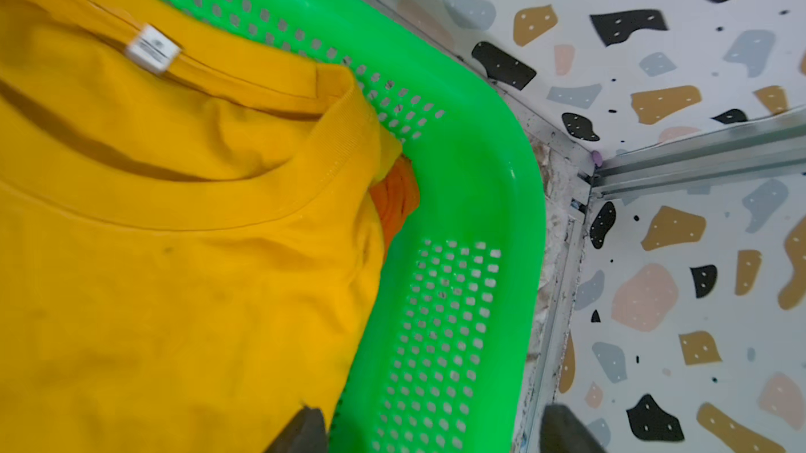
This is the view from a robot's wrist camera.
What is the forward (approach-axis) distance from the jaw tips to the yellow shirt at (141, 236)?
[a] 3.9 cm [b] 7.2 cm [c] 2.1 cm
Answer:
[b] 7.2 cm
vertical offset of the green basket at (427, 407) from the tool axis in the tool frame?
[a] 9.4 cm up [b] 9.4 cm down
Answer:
[b] 9.4 cm down
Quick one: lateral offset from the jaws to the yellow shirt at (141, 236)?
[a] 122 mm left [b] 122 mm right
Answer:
[a] 122 mm left
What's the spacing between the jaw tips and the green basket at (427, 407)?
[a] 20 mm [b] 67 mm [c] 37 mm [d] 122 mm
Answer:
[d] 122 mm
